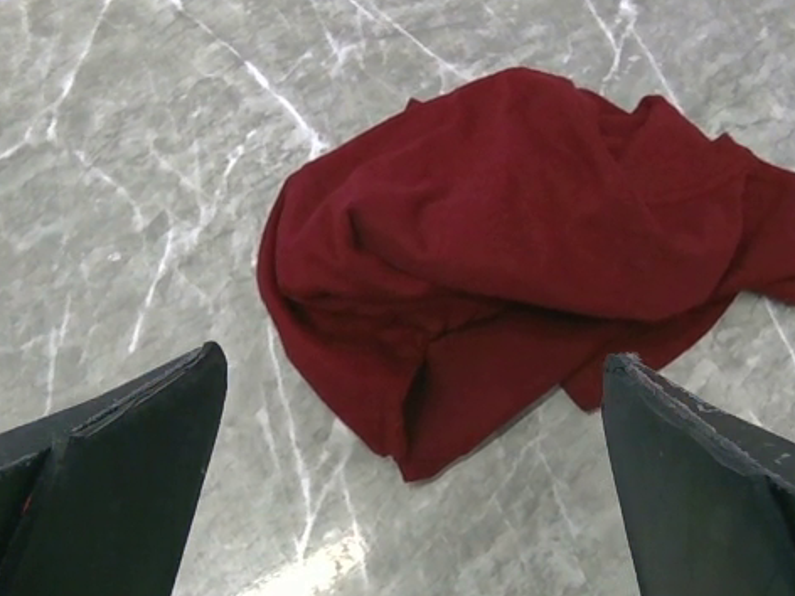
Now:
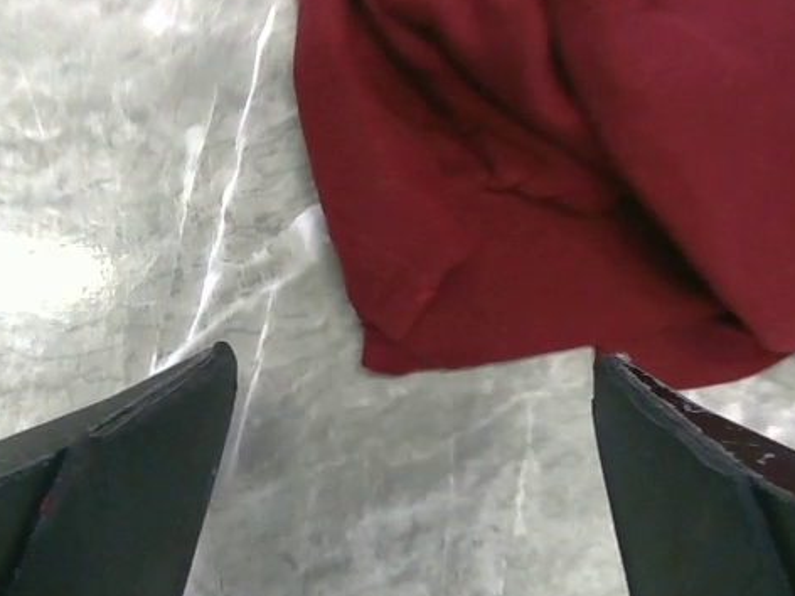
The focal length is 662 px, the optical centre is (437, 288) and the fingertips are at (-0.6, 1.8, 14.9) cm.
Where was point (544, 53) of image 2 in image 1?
[382, 267]
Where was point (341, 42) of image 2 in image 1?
[291, 327]
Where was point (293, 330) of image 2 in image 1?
[362, 485]
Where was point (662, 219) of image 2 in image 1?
[513, 299]
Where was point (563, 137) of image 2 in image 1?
[429, 295]
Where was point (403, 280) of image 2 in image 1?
[384, 422]
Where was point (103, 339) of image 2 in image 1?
[266, 544]
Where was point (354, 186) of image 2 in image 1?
[333, 392]
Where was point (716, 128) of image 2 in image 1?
[498, 238]
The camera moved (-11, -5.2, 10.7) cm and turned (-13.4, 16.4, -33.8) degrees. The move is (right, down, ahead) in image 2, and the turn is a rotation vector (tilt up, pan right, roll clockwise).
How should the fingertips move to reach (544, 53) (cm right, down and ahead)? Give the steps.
In image 1: (382, 267)
Lens distortion: small
With the camera's turn undone = (382, 267) rotated by (13.4, -16.4, 33.8) degrees = (257, 21)
Disparity in x = 257 - 544 = -287 px
Pixels from centre = 257 - 437 = -180 px
Depth = (focal length × move right - pixels from centre × move ahead) / disparity = (662 × (-11) - (-180) × 10.7) / (-287) = (-7282 - (-1926)) / (-287) = -5356 / (-287) = 18.7 cm
Right of the camera = (x - centre x) × depth / focal length = (544 - 437) × 18.7 / 662 = 3.0 cm
Down from the camera = (y - centre y) × depth / focal length = (53 - 288) × 18.7 / 662 = -6.6 cm
From the fingertips = (right, down, depth) - fingertips = (3.0, -6.6, 18.7) - (-0.6, 1.8, 14.9) = (3.6, -8.4, 3.8) cm
Is that point where the fingertips would close? no
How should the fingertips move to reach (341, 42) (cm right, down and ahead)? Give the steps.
In image 1: (291, 327)
Lens distortion: small
With the camera's turn undone = (291, 327) rotated by (13.4, -16.4, 33.8) degrees = (128, 13)
Disparity in x = 128 - 341 = -213 px
Pixels from centre = 128 - 437 = -309 px
Depth = (focal length × move right - pixels from centre × move ahead) / disparity = (662 × (-11) - (-309) × 10.7) / (-213) = (-7282 - (-3306.3)) / (-213) = -3975.7 / (-213) = 18.7 cm
Right of the camera = (x - centre x) × depth / focal length = (341 - 437) × 18.7 / 662 = -2.7 cm
Down from the camera = (y - centre y) × depth / focal length = (42 - 288) × 18.7 / 662 = -6.9 cm
From the fingertips = (right, down, depth) - fingertips = (-2.7, -6.9, 18.7) - (-0.6, 1.8, 14.9) = (-2.1, -8.7, 3.8) cm
Is that point where the fingertips would close? no
